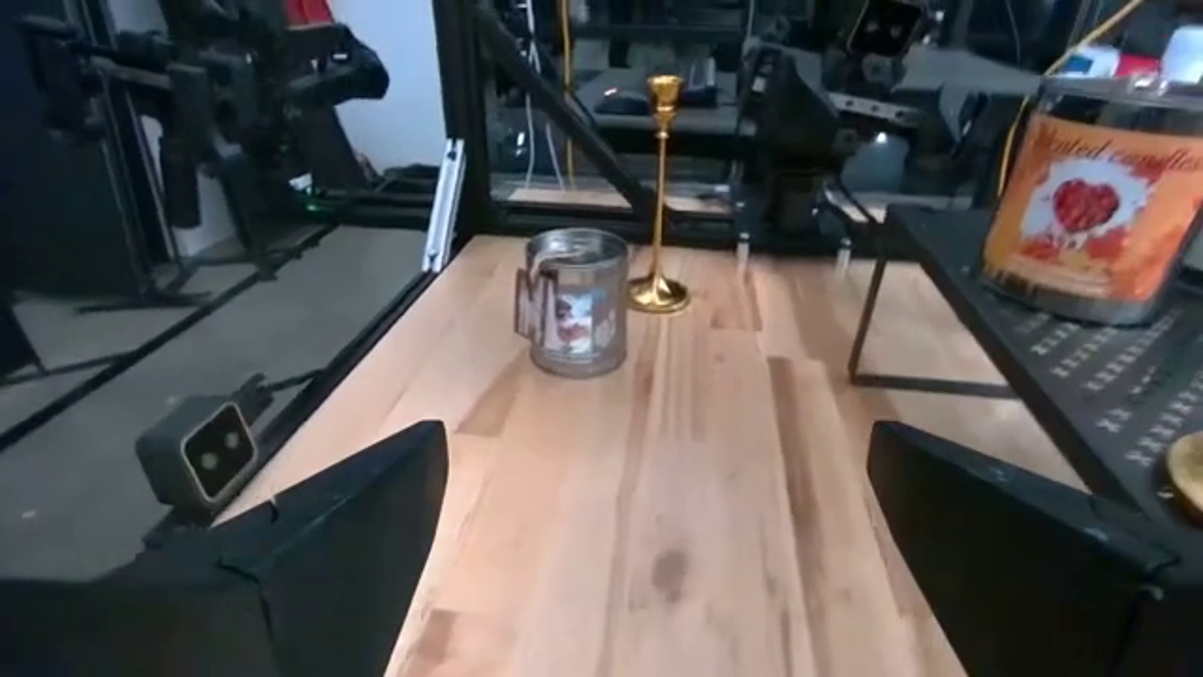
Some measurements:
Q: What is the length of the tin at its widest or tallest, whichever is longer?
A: Approx. 4.5 in
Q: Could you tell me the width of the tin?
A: Approx. 3.1 in
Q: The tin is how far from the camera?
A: Approx. 16.9 in
